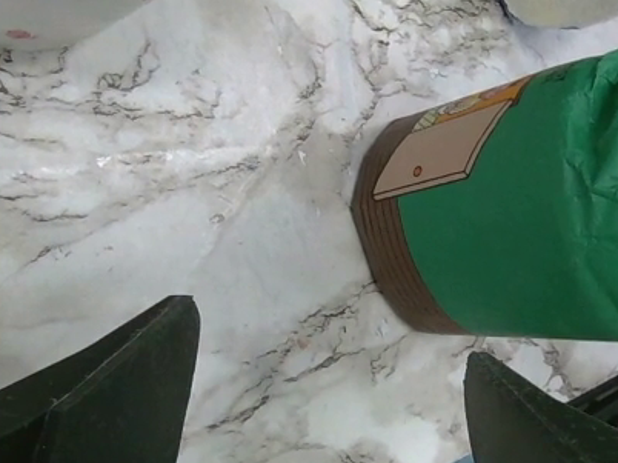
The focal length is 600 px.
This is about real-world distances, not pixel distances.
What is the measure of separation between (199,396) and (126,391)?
0.136 m

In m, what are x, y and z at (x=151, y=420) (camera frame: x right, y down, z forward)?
(-0.031, 0.037, 0.118)

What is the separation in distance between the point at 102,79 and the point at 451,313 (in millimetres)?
171

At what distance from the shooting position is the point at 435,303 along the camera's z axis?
0.895 feet

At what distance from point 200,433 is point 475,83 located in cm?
24.4

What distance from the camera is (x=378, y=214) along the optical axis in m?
0.275

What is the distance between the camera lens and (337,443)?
27.9 cm

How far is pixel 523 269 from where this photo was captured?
22.1 cm

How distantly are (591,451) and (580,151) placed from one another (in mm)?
142

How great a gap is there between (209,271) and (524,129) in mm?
132

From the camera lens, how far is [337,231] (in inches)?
11.21

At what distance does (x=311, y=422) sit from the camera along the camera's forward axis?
0.271 meters

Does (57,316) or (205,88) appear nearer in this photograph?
(57,316)

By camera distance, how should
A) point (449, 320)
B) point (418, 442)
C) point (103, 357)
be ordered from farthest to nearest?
point (418, 442) → point (449, 320) → point (103, 357)

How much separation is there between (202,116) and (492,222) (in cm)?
12.1

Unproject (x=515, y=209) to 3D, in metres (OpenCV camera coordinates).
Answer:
(0.076, -0.008, 0.217)

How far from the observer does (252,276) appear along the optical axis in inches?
10.11

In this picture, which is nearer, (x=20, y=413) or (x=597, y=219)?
(x=20, y=413)

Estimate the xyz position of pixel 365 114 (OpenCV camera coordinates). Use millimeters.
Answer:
(28, -56, 299)

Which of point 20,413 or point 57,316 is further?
point 57,316

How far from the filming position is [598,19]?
1.086ft

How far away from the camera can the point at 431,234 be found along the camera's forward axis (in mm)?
252

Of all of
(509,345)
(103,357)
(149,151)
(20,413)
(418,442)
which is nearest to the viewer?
(20,413)
